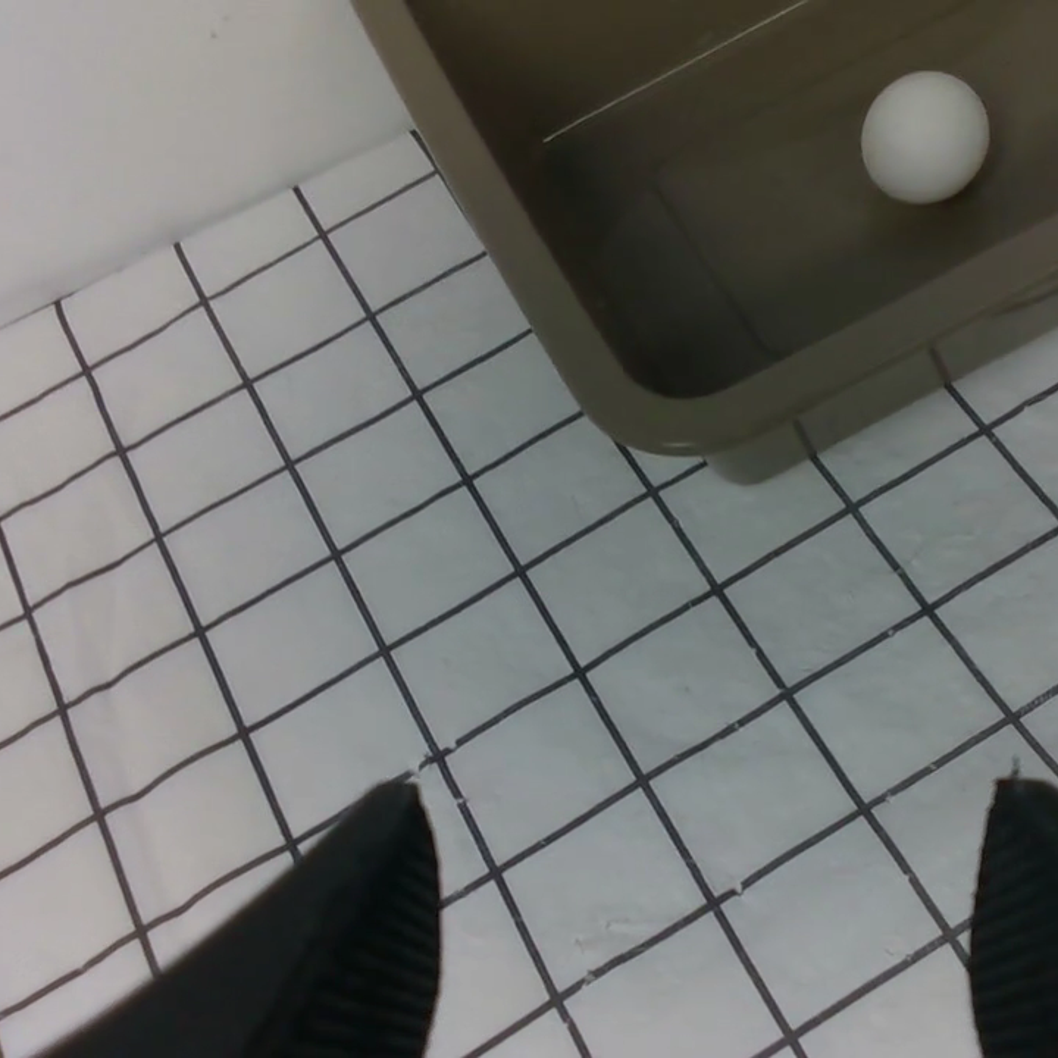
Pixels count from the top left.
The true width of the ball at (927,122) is 4.0 cm.
